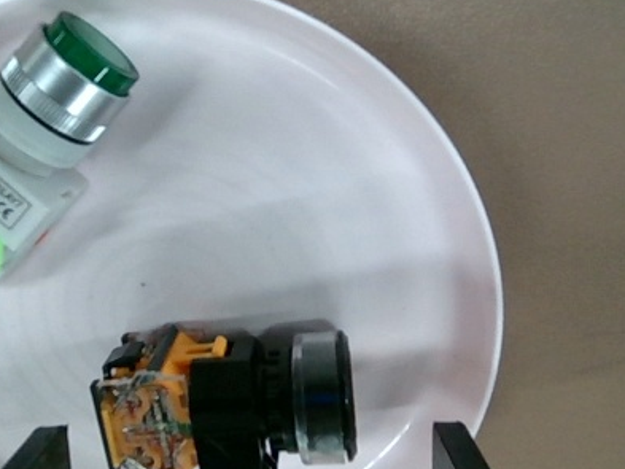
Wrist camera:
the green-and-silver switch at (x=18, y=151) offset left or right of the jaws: 5.3 cm to the left
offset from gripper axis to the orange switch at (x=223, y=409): 0.7 cm to the left, 0.9 cm up
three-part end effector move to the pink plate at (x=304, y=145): 1.5 cm to the right, 7.7 cm up, 1.3 cm forward
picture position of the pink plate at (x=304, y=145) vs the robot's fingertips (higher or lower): higher
